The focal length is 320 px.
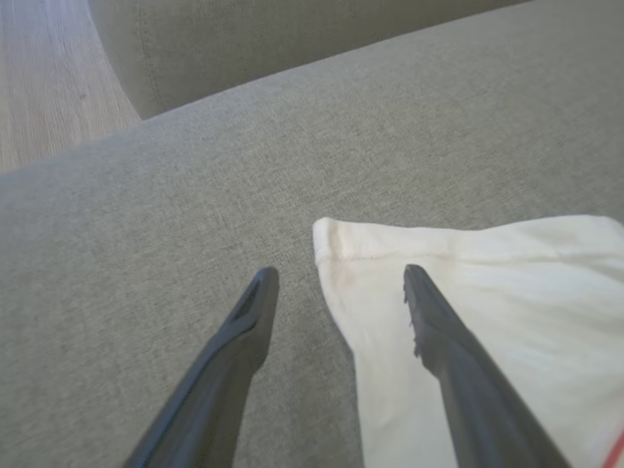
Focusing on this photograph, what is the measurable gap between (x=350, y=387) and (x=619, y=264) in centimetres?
11.3

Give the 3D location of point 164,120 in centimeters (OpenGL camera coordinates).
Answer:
(-6.8, 5.2, -15.4)

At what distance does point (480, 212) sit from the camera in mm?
122

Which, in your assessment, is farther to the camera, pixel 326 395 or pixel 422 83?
pixel 422 83

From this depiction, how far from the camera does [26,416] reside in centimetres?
10.4

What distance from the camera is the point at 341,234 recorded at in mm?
121

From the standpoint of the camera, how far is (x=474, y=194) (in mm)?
125

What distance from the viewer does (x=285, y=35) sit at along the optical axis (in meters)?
0.267

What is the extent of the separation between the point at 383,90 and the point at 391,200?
0.060 meters

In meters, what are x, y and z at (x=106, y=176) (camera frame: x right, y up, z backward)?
(-0.086, 0.024, -0.141)

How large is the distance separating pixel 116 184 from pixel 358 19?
0.795 feet

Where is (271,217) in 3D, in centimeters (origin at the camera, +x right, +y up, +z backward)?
(-1.5, 0.6, -12.6)

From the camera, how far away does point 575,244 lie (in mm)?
115

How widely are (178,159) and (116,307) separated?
2.53 inches

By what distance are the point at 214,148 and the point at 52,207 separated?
6.9 centimetres

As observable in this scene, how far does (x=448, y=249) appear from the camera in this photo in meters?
0.119

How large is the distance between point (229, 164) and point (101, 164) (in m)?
0.057

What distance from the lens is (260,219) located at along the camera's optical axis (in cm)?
12.6

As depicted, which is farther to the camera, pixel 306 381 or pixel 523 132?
pixel 523 132

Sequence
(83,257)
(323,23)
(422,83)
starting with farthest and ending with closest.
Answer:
(323,23) → (422,83) → (83,257)

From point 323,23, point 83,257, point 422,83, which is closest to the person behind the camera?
point 83,257

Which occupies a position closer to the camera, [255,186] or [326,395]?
[326,395]

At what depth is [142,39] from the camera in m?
0.258
